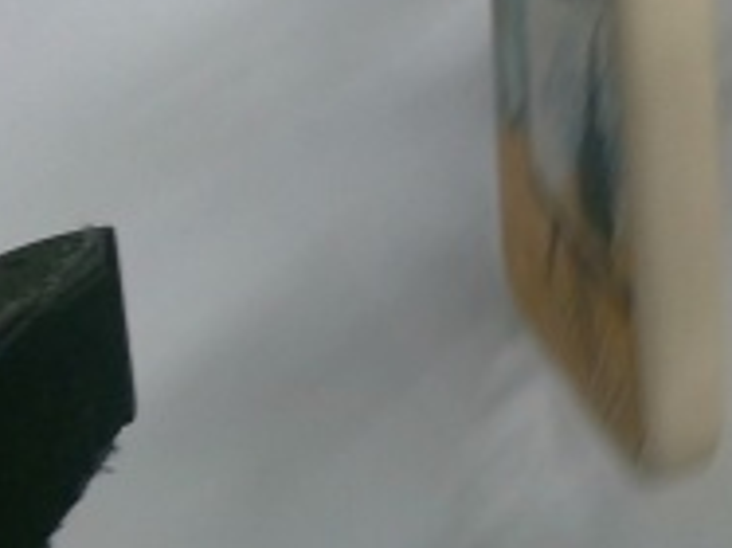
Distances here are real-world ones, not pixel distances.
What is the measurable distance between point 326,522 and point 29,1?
0.636 feet

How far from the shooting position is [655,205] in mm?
107

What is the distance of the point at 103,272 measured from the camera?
8.6 centimetres

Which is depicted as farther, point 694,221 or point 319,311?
point 319,311

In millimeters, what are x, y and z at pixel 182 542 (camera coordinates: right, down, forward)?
(-37, 55, 187)

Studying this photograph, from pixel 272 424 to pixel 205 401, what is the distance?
17 millimetres

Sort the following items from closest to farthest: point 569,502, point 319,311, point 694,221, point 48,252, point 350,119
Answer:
1. point 48,252
2. point 694,221
3. point 569,502
4. point 319,311
5. point 350,119

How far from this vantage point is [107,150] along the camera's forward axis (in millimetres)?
243

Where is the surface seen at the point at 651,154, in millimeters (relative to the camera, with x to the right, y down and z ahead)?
(37, -15, 105)

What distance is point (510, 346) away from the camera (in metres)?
0.201

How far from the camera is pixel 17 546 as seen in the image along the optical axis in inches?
2.94

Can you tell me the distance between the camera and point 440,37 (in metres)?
0.254

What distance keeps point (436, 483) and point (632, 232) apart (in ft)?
0.308

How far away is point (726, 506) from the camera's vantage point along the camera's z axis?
0.177 m

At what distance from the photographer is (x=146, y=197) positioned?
234mm

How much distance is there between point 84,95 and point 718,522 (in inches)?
8.00

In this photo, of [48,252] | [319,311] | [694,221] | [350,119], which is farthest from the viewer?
[350,119]

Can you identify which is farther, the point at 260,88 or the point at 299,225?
the point at 260,88

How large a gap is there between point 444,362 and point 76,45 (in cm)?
15.4

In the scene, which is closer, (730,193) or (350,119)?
(730,193)

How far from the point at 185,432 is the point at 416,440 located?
0.052 meters

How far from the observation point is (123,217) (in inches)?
9.09

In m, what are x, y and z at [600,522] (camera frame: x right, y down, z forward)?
(0.050, 0.052, 0.179)
